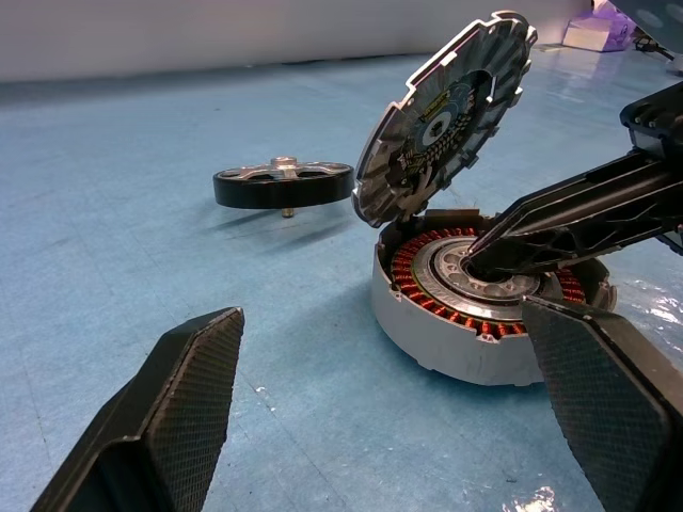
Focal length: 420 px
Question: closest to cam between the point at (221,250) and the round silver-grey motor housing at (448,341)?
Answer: The round silver-grey motor housing at (448,341)

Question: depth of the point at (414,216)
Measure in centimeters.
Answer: 20.0 centimeters

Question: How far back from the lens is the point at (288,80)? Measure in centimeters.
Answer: 52.9 centimeters

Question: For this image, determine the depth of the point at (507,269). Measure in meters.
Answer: 0.159 meters

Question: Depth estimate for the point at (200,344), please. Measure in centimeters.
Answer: 7.9 centimeters

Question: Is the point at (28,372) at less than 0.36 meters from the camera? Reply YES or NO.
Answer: YES

